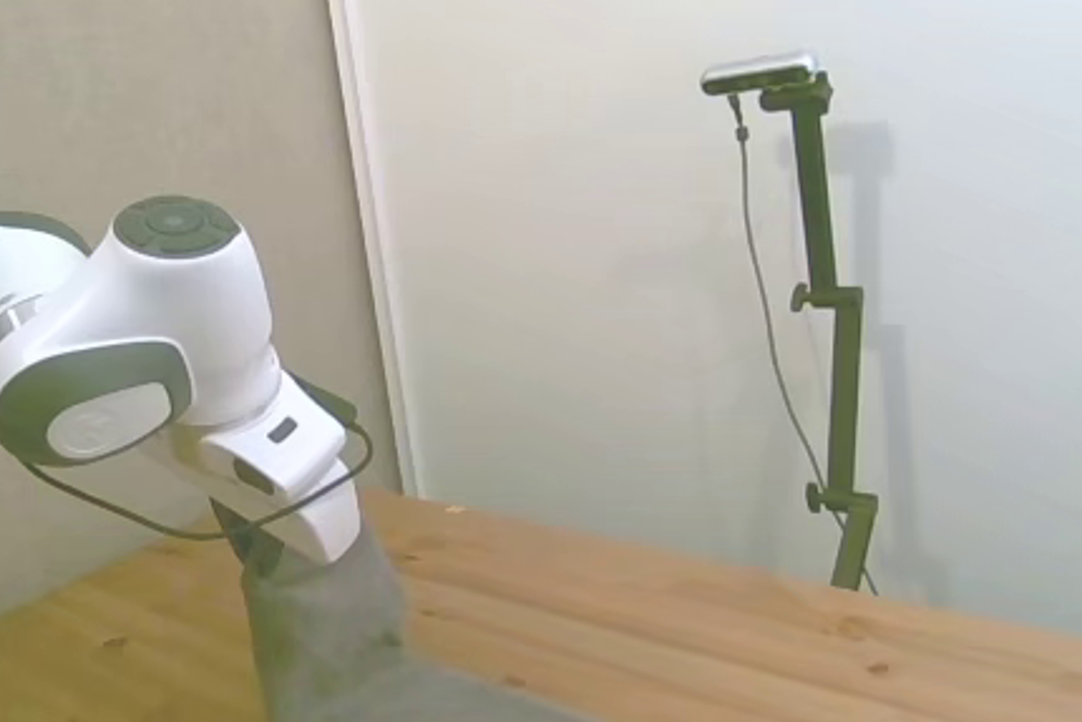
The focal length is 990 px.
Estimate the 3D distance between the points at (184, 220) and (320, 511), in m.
0.212
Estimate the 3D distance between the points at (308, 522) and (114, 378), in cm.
17.4
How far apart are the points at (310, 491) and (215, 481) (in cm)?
10.4
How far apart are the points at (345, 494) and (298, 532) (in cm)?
4.7
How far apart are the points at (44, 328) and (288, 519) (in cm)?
22.1
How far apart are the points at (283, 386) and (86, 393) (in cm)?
15.2
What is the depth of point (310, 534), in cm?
67.9
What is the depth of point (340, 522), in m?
0.678
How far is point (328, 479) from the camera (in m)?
0.662
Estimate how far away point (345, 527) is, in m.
0.685
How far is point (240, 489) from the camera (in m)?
0.703
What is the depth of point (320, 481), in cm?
65.9
